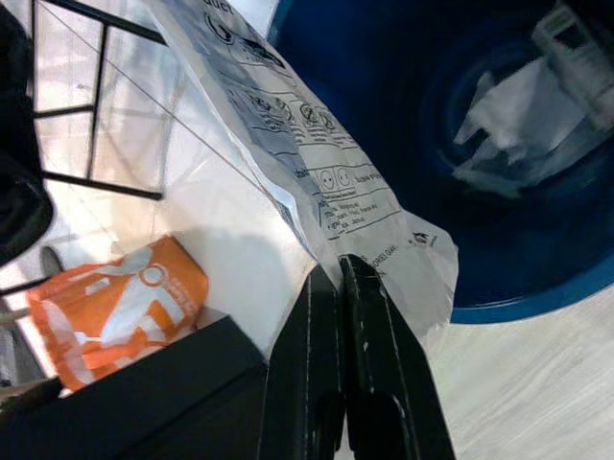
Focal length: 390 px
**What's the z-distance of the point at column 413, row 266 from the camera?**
Along the camera's viewing axis, the point at column 413, row 266 is 0.151 meters out.

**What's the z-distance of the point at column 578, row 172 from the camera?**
Along the camera's viewing axis, the point at column 578, row 172 is 0.390 meters out.

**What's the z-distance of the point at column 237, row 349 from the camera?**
Along the camera's viewing axis, the point at column 237, row 349 is 0.851 meters out.

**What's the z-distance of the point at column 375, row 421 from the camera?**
Along the camera's viewing axis, the point at column 375, row 421 is 0.063 meters out.

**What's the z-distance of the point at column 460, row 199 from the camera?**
Along the camera's viewing axis, the point at column 460, row 199 is 0.460 meters out.

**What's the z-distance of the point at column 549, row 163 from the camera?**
Along the camera's viewing axis, the point at column 549, row 163 is 0.422 meters out.

